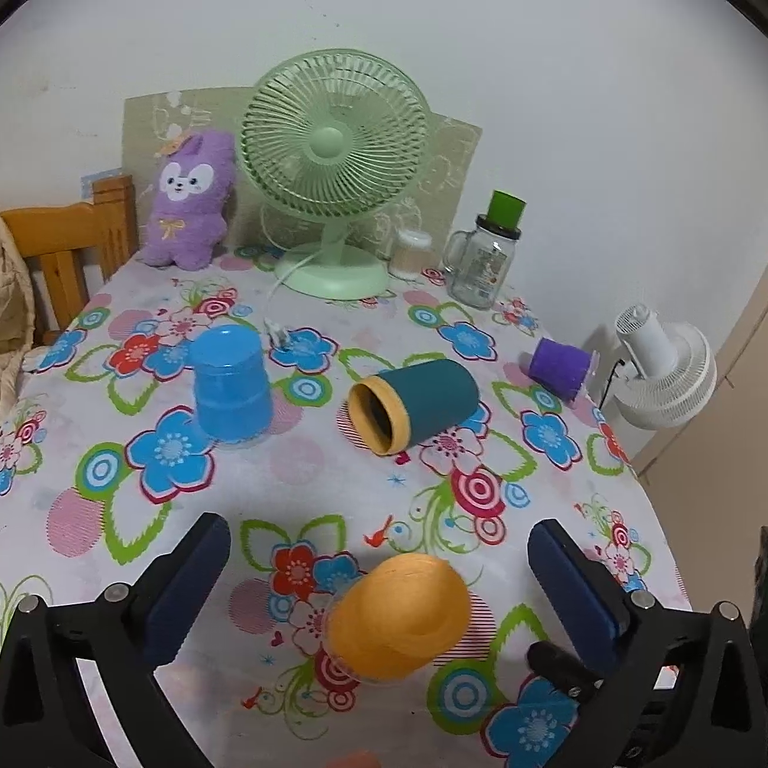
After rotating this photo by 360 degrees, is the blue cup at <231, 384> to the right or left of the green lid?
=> left
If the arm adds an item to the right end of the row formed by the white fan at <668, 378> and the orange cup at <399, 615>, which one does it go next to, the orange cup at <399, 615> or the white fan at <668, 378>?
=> the white fan
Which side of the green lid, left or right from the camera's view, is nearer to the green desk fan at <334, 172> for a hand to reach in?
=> left
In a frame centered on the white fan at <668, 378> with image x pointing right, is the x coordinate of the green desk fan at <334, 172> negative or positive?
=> negative
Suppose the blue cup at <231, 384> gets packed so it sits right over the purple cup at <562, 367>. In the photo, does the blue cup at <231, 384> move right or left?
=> right
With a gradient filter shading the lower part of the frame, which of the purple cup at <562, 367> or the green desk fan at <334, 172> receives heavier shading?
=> the purple cup
